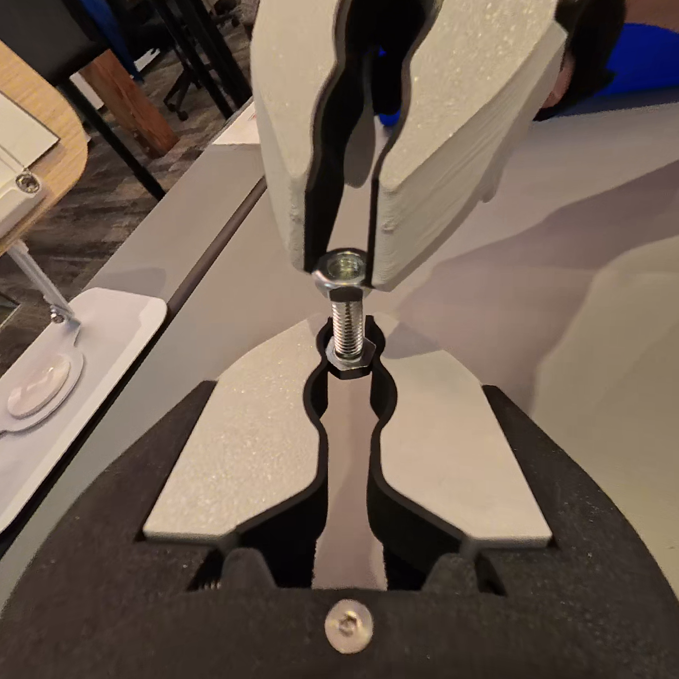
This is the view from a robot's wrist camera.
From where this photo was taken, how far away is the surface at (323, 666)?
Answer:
The depth is 4.6 centimeters.
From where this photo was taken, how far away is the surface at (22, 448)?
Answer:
The depth is 33.5 centimeters.
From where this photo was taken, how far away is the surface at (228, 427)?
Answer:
The depth is 8.3 centimeters.
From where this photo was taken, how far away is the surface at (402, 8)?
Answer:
The depth is 10.4 centimeters.
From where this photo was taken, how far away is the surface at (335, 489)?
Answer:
The depth is 21.6 centimeters.
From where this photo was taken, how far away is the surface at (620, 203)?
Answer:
The depth is 25.1 centimeters.
